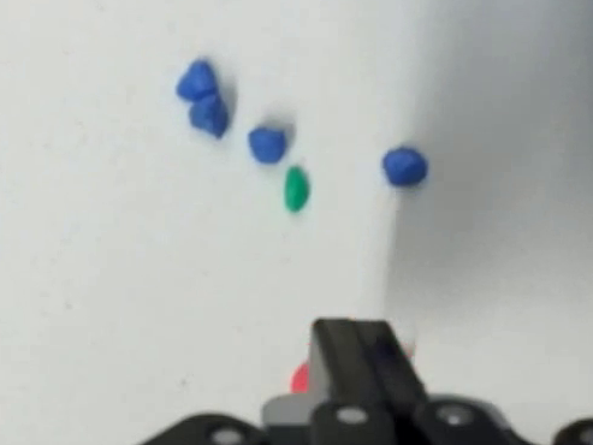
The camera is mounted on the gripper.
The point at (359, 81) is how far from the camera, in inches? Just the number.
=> 7.5
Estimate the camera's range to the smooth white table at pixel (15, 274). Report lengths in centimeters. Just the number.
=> 19.4
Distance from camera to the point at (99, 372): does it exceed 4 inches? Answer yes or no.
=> yes
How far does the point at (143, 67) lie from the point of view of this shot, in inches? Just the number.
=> 7.3
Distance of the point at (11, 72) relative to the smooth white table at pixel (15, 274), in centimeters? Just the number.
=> 4.5
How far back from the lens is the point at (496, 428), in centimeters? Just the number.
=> 12.8
